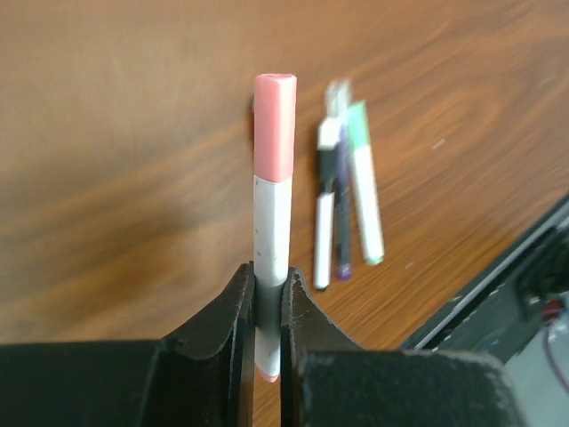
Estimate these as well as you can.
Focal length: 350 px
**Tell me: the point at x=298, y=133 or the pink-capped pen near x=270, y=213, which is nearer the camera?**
the pink-capped pen near x=270, y=213

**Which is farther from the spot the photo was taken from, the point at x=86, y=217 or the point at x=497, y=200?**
the point at x=497, y=200

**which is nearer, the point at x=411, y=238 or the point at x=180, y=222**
the point at x=180, y=222

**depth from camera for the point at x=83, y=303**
0.174 m

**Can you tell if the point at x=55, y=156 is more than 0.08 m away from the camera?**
yes

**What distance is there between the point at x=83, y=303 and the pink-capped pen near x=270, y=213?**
0.125 m

